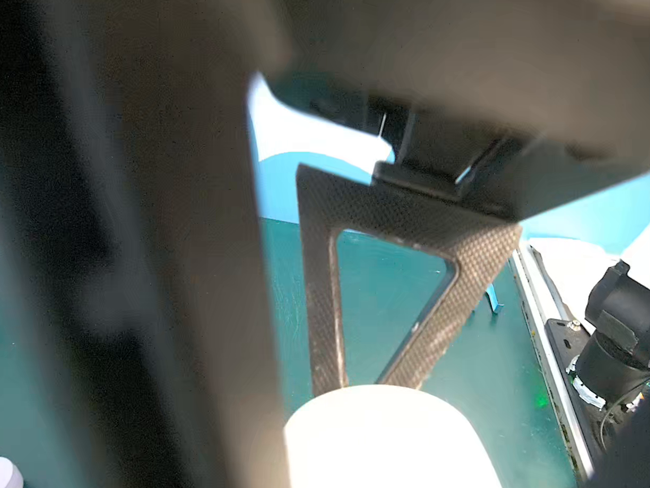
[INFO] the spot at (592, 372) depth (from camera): 0.325 meters
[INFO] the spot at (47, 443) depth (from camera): 0.317 meters
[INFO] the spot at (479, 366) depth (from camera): 0.382 meters
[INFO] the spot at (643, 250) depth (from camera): 0.289 meters
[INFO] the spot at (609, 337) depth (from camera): 0.302 meters
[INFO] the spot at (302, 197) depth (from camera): 0.086 meters
